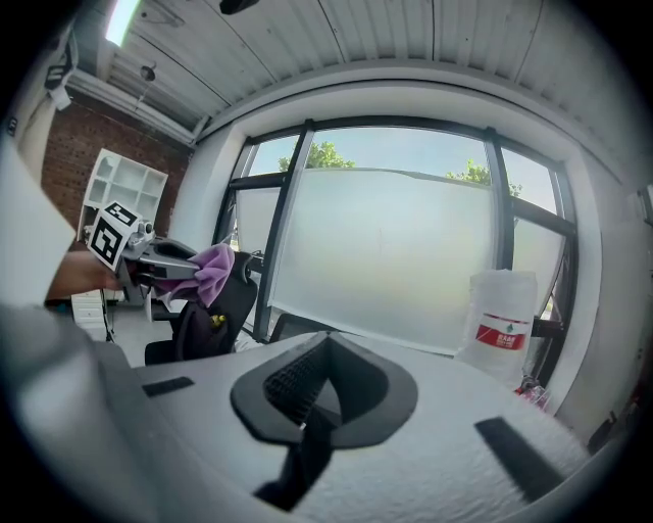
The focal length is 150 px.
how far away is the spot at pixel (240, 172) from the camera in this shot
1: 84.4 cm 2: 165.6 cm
2: 165.6 cm
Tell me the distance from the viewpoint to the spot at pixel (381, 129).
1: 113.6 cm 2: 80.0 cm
1: 113.6 cm
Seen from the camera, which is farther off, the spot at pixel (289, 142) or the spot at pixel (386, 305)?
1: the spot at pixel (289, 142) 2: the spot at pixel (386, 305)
1: the spot at pixel (289, 142)
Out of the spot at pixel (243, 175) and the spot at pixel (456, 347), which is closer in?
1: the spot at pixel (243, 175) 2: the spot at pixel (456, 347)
2: the spot at pixel (456, 347)
